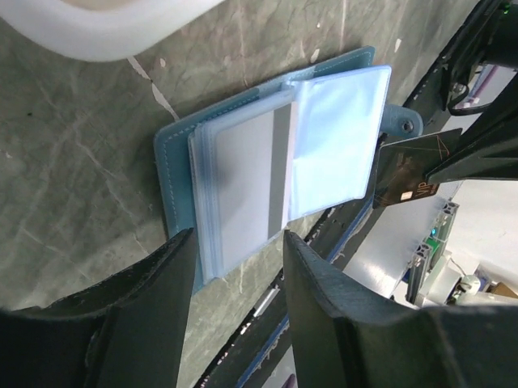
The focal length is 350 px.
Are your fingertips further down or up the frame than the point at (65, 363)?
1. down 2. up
2
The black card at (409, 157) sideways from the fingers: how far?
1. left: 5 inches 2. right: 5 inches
2
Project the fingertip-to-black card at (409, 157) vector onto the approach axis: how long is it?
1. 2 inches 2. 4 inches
2
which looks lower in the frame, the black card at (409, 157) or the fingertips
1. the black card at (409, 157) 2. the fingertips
2
